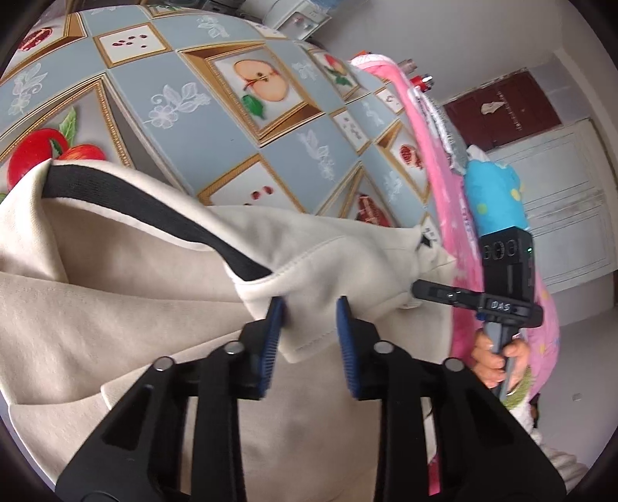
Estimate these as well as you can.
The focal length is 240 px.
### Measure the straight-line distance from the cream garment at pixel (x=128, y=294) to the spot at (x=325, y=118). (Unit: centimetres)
I get 26.8cm.

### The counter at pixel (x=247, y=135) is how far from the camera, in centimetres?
It's about 17.3cm away.

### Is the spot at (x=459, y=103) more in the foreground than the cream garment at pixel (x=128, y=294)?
no

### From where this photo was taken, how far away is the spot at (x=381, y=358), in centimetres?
Depth: 7.1cm.

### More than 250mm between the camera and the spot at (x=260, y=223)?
no

